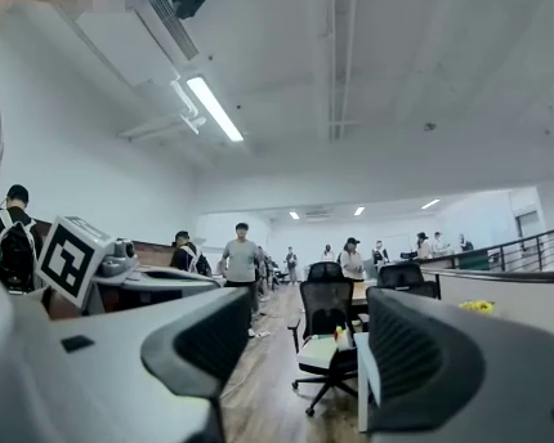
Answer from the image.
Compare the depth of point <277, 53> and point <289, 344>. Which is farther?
My answer is point <289, 344>.
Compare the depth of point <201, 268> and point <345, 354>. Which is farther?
My answer is point <201, 268>.
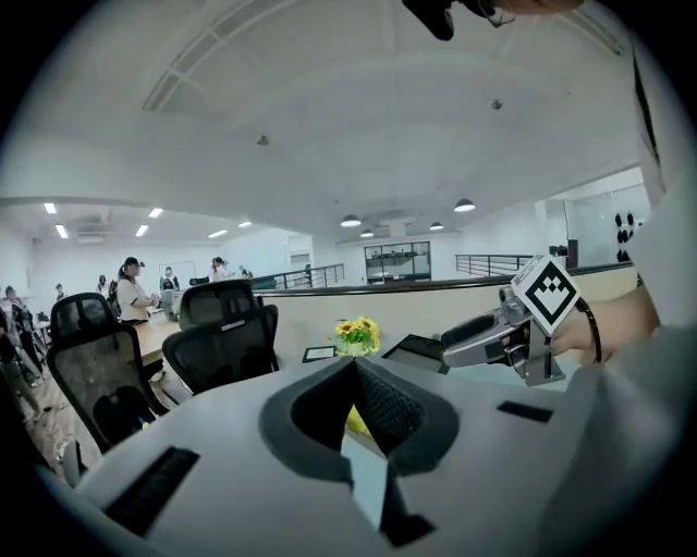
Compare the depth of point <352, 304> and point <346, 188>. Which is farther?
My answer is point <346, 188>.
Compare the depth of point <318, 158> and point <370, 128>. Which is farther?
My answer is point <318, 158>.
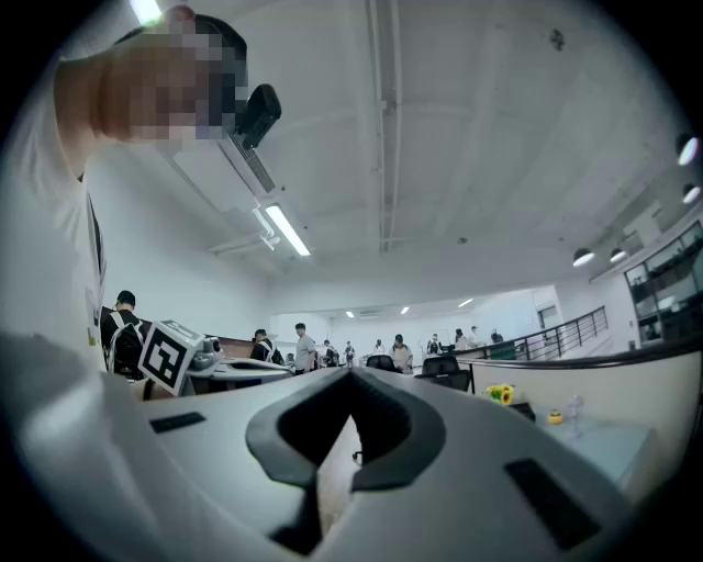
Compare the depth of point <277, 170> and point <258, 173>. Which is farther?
My answer is point <277, 170>.
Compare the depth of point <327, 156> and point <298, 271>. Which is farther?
My answer is point <298, 271>.
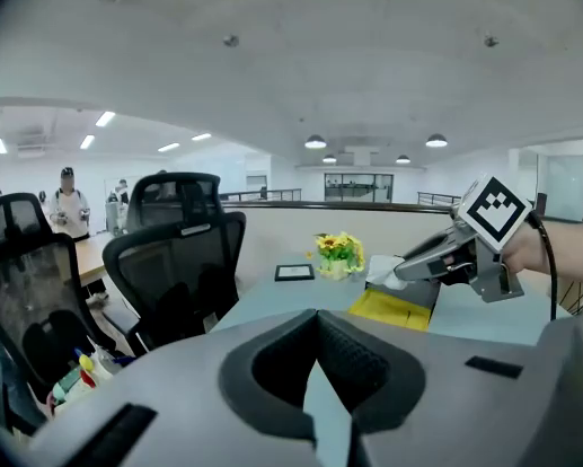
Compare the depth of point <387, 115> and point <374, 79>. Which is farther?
My answer is point <387, 115>.
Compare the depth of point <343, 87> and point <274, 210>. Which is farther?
My answer is point <343, 87>.
